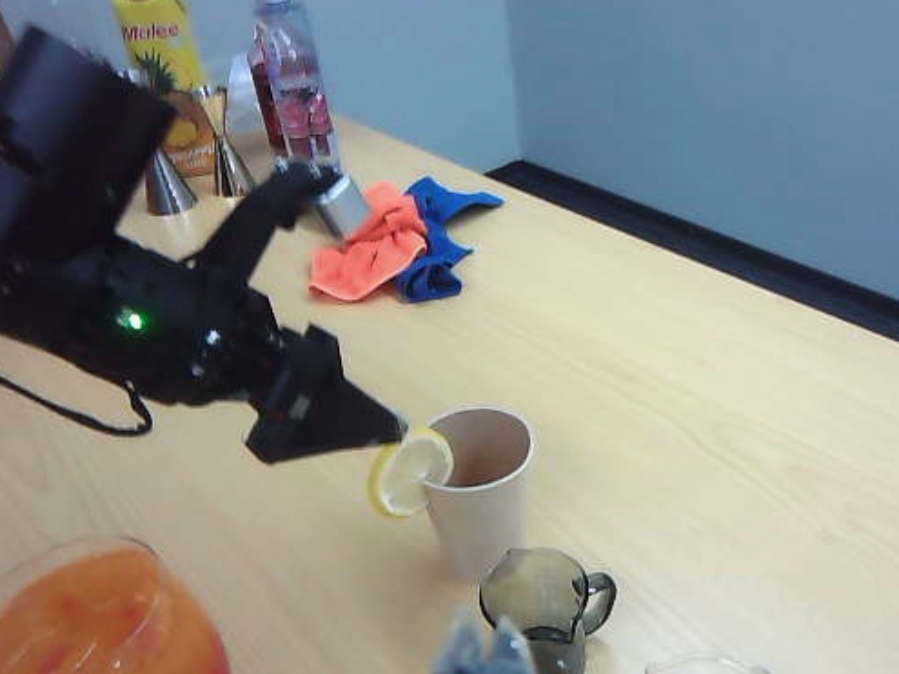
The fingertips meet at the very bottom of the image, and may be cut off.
the lemon slice depth ... 18.7 inches.
range to the cup seen at [558, 604] from gripper tips ... 15.9 inches.
lateral gap from the gripper to the lemon slice ... 3.2 inches to the left.
